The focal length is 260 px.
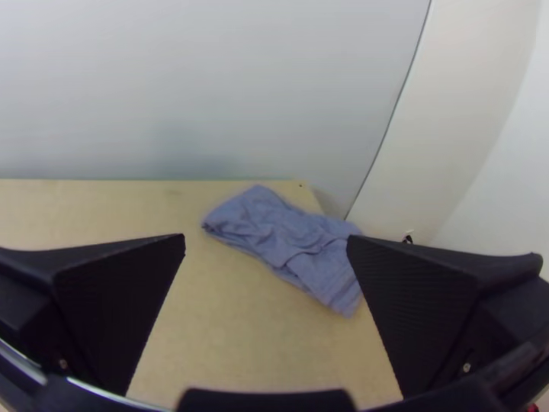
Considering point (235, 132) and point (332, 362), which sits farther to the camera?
point (235, 132)

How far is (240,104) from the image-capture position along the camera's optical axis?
52.4 centimetres

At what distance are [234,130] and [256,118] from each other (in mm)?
56

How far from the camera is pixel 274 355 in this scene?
324 mm

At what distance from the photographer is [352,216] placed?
94.8 centimetres

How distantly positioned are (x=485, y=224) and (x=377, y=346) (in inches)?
50.02

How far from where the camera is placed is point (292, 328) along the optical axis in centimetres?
36.0

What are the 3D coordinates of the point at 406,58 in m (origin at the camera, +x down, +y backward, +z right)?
(-0.382, -0.554, 0.360)

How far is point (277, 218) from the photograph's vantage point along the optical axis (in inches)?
18.15

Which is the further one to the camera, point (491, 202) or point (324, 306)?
point (491, 202)

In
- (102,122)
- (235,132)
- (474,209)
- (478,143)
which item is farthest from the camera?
(474,209)

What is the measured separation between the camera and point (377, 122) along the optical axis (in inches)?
26.97

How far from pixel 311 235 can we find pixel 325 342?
0.603 feet

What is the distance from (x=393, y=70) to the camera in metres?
0.572

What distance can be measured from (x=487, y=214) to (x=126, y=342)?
1605 millimetres

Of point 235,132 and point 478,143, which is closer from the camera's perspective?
point 235,132

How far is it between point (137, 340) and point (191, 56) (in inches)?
19.34

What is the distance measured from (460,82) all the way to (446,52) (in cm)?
15.9

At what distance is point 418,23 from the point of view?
480 mm

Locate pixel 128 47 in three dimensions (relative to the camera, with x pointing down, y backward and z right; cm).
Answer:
(-28.4, -36.2, -27.1)

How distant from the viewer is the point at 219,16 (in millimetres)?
378

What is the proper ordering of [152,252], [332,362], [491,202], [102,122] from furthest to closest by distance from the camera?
[491,202], [102,122], [332,362], [152,252]

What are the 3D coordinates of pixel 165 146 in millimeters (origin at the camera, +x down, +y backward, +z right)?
(-128, -532, -242)
